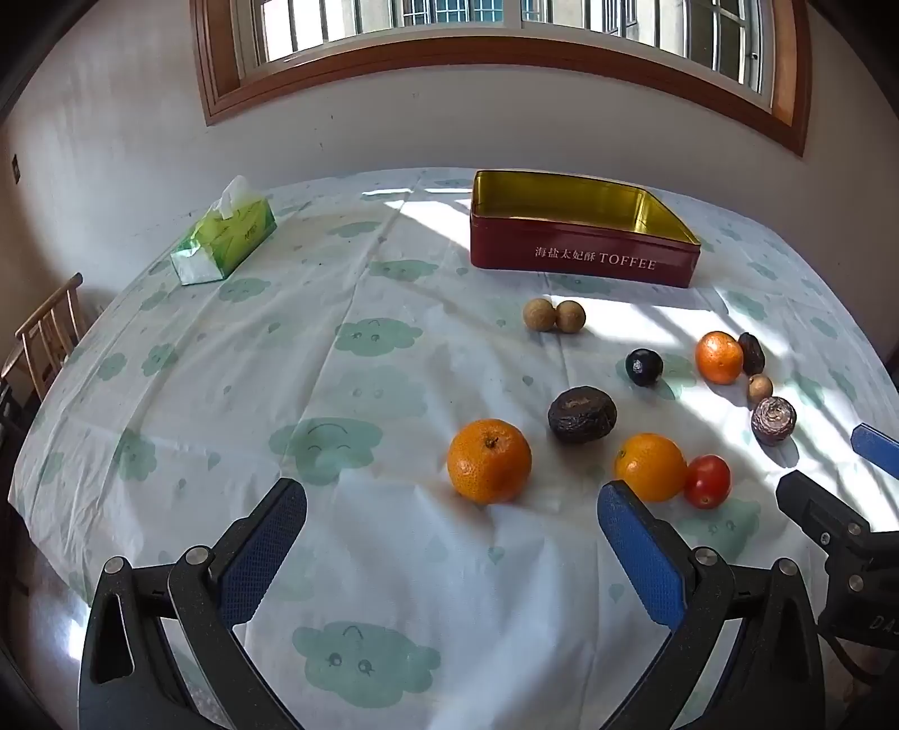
[request] need width of the orange near column 488, row 457
(in centimeters) Roughly is fine.
[reply] 4
[request] What's the z-distance of the orange near column 488, row 457 from the camera, in centimeters? Roughly is fine.
[reply] 15
